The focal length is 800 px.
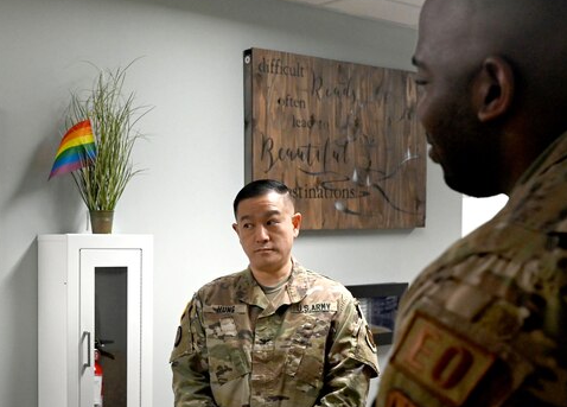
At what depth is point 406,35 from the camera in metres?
4.16

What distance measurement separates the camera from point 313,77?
362 cm

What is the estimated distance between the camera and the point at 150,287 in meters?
2.83

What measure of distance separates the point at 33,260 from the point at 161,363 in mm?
679

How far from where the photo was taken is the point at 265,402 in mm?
2345

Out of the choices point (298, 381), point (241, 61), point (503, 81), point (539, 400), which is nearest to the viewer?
point (539, 400)

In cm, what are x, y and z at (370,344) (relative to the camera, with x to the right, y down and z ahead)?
(27, 44, 248)

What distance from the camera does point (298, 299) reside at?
2.44m

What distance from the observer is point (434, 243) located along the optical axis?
4.28 metres

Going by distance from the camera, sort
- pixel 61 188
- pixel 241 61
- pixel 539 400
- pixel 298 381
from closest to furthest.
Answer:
pixel 539 400 → pixel 298 381 → pixel 61 188 → pixel 241 61

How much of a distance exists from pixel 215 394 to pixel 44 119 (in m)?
1.15

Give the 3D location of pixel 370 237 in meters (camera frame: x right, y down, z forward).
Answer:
(0.43, 0.17, 3.94)

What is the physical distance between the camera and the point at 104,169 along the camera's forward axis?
280cm

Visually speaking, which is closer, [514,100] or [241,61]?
[514,100]

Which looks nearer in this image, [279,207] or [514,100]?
[514,100]

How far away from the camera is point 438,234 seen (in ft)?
14.2

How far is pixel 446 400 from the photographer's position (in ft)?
1.98

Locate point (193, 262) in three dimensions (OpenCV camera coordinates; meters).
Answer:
(-0.37, 0.24, 3.22)

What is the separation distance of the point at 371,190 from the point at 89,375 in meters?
1.76

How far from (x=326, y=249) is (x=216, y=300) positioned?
50.7 inches

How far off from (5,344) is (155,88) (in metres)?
1.13

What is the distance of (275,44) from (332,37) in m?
0.37
